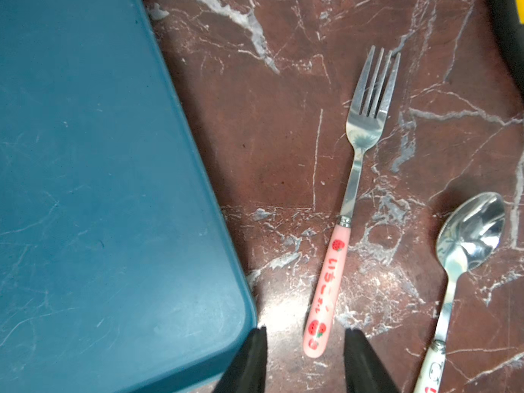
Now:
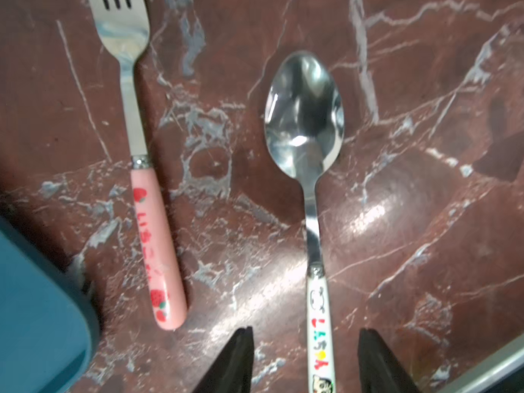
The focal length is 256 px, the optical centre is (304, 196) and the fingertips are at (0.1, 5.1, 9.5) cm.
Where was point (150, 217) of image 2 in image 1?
[338, 264]
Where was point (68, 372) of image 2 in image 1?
[209, 367]
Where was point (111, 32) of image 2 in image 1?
[356, 128]
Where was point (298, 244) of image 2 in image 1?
[427, 318]
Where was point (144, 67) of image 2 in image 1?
[366, 156]
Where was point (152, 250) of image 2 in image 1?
[330, 289]
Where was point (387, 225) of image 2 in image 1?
[498, 326]
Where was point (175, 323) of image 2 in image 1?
[318, 354]
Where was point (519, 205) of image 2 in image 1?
out of view
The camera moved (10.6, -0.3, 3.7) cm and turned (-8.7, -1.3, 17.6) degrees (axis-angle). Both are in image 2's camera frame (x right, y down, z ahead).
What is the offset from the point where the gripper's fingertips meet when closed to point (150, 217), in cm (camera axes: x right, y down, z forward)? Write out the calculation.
Match in image 1: (338, 264)
Lens distortion: small
Without the rotation = (338, 264) rotated by (8.7, 1.3, -17.6) degrees = (356, 211)
Shift in x = 356 - 150 = 206 px
Pixels from centre = 356 - 304 = 52 px
Depth = (focal length * move right - pixels from centre * move ahead) / shift = (256 * 10.6 - 52 * 3.7) / 206 = (2713.6 - 192.4) / 206 = 2521.2 / 206 = 12.2 cm
Right of the camera = (x - centre x) * depth / focal length = (150 - 304) * 12.2 / 256 = -7.3 cm
Down from the camera = (y - centre y) * depth / focal length = (217 - 196) * 12.2 / 256 = 1.0 cm
Offset = (right, down, depth) - fingertips = (-7.3, 1.0, 12.2) - (0.1, 5.1, 9.5) = (-7.4, -4.1, 2.7) cm
Is that point where the fingertips would close? no
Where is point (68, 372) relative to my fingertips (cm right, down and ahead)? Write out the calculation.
Match in image 1: (209, 367)
Lens distortion: small
Without the rotation = (209, 367) rotated by (8.7, 1.3, -17.6) degrees = (269, 333)
Shift in x = 269 - 68 = 201 px
Pixels from centre = 269 - 304 = -35 px
Depth = (focal length * move right - pixels from centre * move ahead) / shift = (256 * 10.6 - (-35) * 3.7) / 201 = (2713.6 - (-129.5)) / 201 = 2843.1 / 201 = 14.1 cm
Right of the camera ~ -13.0 cm
Down from the camera ~ 9.0 cm
Offset = (right, down, depth) - fingertips = (-13.0, 9.0, 14.1) - (0.1, 5.1, 9.5) = (-13.1, 3.9, 4.6) cm
Is that point where the fingertips would close? no
